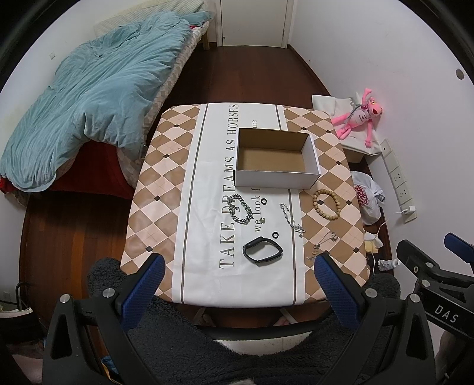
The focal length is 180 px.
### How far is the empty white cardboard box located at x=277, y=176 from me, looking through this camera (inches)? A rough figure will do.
It's roughly 14 inches from the lens.

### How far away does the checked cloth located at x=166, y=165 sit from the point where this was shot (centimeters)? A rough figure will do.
Close to 43 centimeters.

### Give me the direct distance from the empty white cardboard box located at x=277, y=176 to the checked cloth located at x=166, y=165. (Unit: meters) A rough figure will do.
0.27 meters

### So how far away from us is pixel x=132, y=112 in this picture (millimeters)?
It's about 413 millimeters away.

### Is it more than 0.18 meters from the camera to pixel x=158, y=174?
Yes

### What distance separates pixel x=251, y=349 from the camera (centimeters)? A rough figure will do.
It's about 28 centimeters away.

